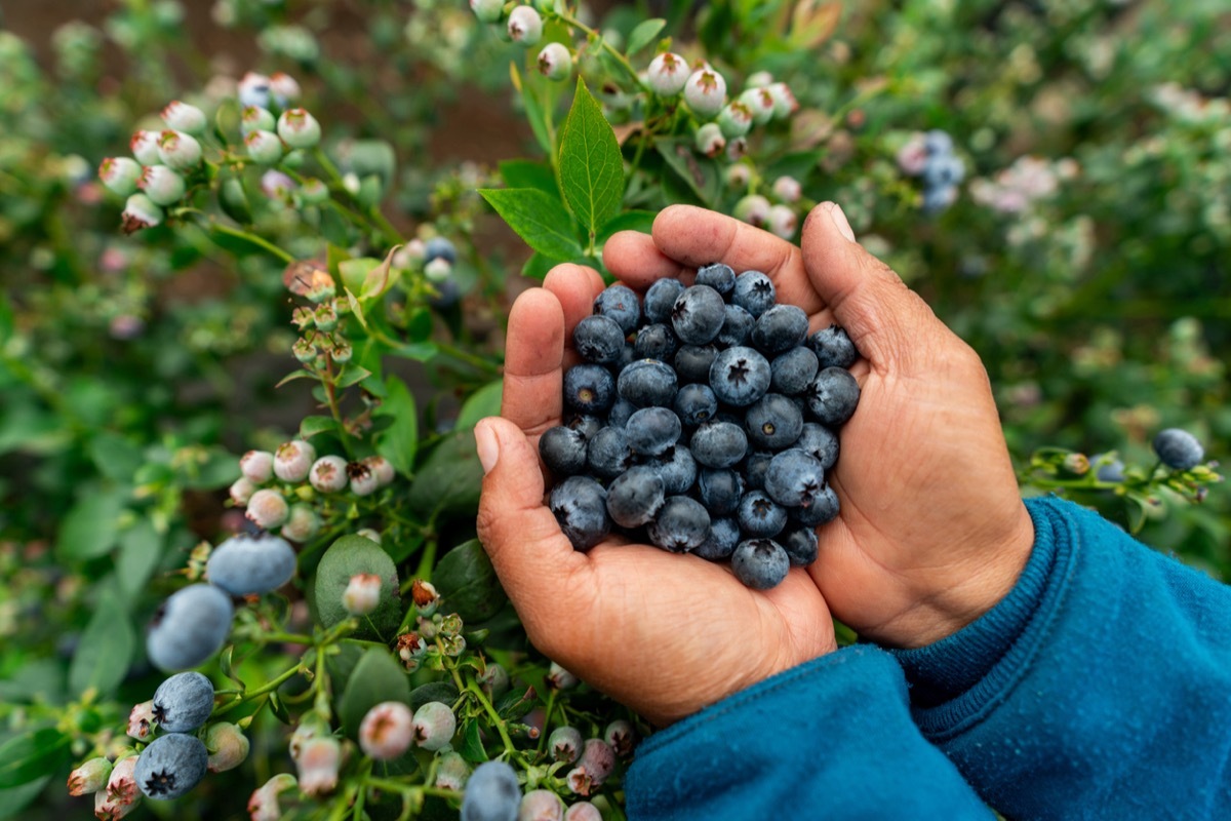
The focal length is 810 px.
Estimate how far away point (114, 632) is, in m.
0.29
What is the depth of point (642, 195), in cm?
27.0
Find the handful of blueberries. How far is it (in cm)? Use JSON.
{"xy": [702, 422], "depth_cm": 24.4}
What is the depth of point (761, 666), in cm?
21.5
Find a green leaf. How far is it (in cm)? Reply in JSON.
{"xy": [590, 162], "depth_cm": 22.1}
